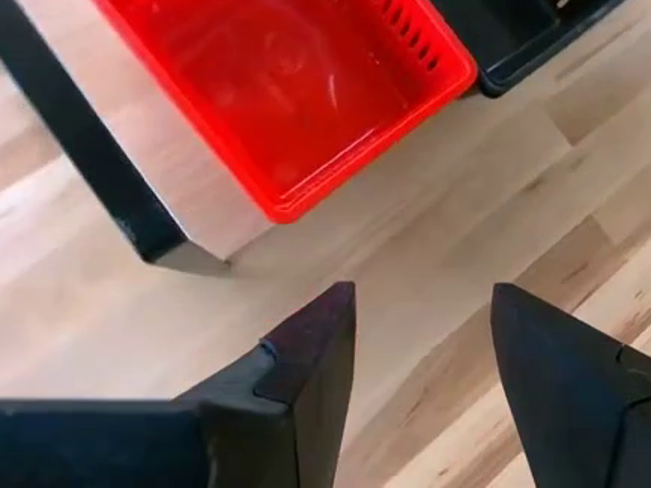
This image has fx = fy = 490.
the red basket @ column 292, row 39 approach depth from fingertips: 19.7 cm
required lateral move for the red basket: left
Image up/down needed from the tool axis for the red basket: up
